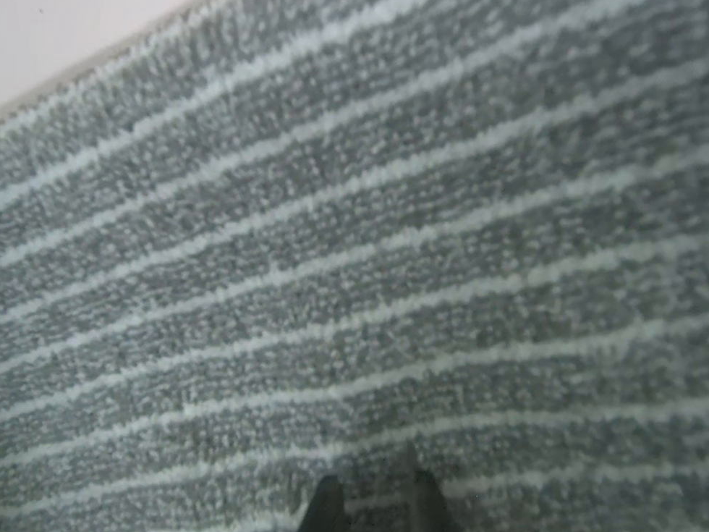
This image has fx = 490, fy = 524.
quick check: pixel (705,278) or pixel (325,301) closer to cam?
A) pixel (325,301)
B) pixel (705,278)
B

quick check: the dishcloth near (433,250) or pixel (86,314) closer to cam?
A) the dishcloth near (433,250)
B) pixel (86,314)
A

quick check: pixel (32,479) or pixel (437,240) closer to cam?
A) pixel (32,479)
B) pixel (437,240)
B

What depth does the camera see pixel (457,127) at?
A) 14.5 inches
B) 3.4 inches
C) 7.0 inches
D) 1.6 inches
B

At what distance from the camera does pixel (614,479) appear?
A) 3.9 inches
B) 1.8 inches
A

